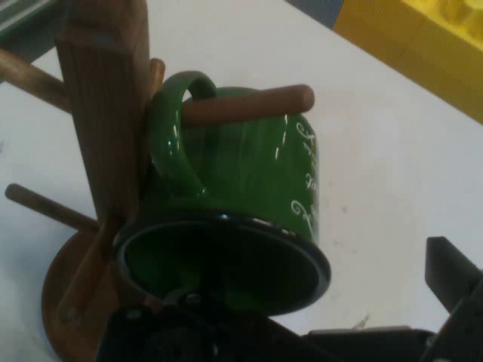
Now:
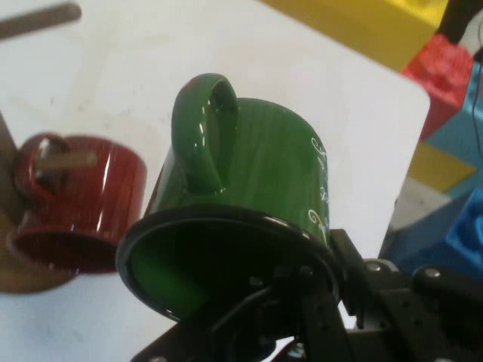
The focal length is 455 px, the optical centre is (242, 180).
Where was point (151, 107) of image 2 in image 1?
hidden
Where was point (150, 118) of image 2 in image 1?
hidden
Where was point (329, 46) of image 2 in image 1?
[473, 137]
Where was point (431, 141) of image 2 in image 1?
out of view
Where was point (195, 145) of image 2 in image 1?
moved
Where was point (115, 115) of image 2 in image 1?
hidden
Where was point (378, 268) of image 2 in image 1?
on the gripper
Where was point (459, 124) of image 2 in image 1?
out of view
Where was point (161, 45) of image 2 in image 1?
hidden
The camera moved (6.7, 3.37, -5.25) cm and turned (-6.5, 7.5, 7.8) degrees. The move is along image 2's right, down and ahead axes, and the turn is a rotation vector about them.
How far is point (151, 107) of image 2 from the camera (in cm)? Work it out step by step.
Same point in image 1: hidden, so can't triangulate
Depth ≈ 50.4 cm
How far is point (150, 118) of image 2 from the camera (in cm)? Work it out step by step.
Same point in image 1: hidden, so can't triangulate
Depth ≈ 49.9 cm
